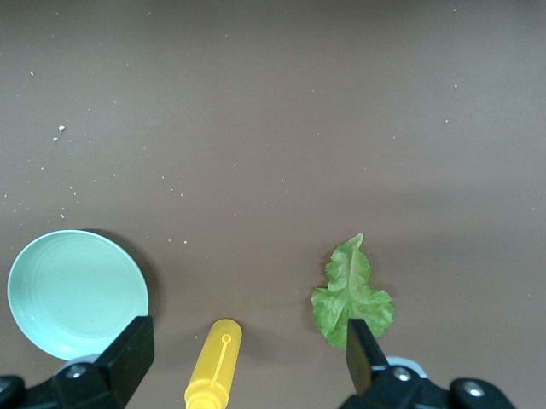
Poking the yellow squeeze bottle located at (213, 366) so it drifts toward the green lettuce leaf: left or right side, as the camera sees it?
left
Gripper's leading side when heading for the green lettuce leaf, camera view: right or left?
right
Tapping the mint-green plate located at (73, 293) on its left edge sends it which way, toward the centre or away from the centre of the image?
toward the centre
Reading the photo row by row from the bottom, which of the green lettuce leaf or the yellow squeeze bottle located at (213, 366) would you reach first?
the yellow squeeze bottle
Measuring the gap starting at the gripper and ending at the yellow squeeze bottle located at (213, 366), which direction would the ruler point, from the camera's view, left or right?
left
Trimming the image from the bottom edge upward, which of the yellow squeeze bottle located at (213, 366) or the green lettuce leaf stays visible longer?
the green lettuce leaf
